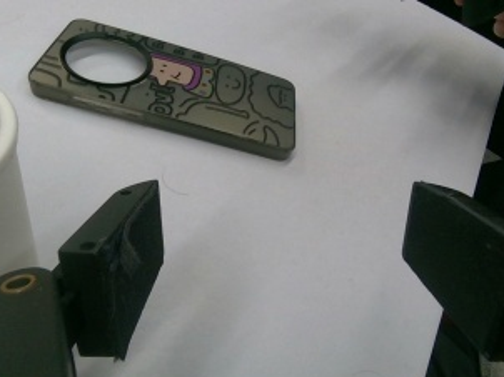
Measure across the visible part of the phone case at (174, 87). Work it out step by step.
Actual size ≈ 16.3 cm
Opposite edges: (45, 53), (293, 119)
Size in the image = sqrt((293 - 45)^2 + (119 - 53)^2) = 257 px
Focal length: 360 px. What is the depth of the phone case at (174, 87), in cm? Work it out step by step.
Distance from the camera = focal length * actual size / size in the image = 360 * 16.3 / 257 = 22.8 cm
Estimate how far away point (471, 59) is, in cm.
42.4
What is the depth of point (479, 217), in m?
0.08
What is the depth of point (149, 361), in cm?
14.7
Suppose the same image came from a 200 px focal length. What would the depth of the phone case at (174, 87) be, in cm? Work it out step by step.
Distance from the camera = focal length * actual size / size in the image = 200 * 16.3 / 257 = 12.7 cm
